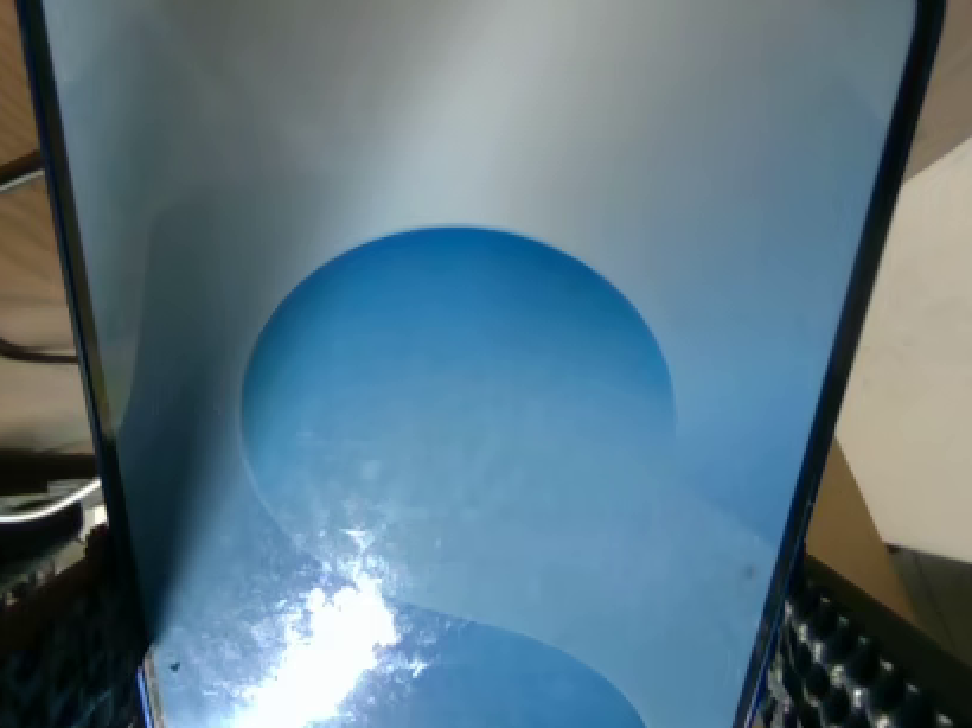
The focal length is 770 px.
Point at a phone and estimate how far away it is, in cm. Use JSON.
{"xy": [477, 136], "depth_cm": 6.7}
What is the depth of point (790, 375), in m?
0.07
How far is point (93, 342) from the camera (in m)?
0.08
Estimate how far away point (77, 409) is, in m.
0.48
